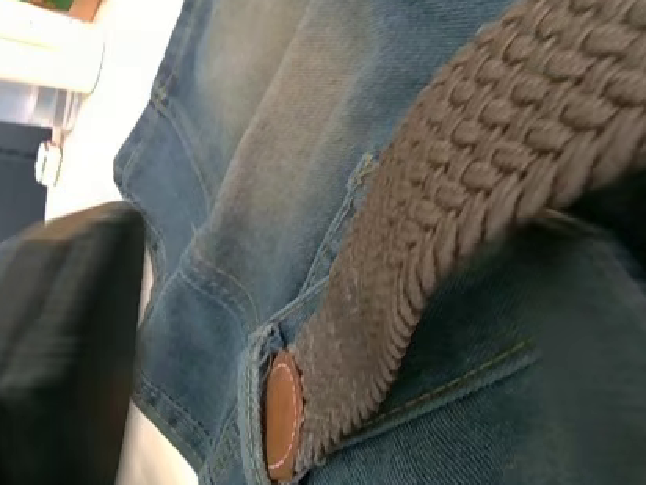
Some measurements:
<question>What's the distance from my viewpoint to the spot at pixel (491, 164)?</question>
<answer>About 7.6 cm from the camera.</answer>
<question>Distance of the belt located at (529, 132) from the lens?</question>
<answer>The camera is 7.2 cm from the belt located at (529, 132).</answer>
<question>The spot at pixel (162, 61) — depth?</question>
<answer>Close to 37.1 cm.</answer>
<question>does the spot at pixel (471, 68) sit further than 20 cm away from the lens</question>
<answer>No</answer>
